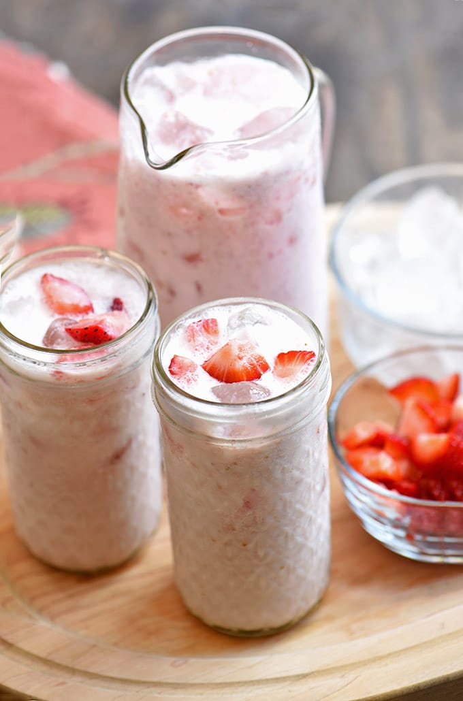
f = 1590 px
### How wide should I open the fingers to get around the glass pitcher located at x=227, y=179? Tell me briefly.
About 11.9 centimetres, judging by the image.

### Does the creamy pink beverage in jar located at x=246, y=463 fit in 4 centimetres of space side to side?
No

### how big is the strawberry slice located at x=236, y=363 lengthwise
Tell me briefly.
Around 2.6 centimetres, longest side.

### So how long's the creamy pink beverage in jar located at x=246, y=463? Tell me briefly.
around 13.7 centimetres

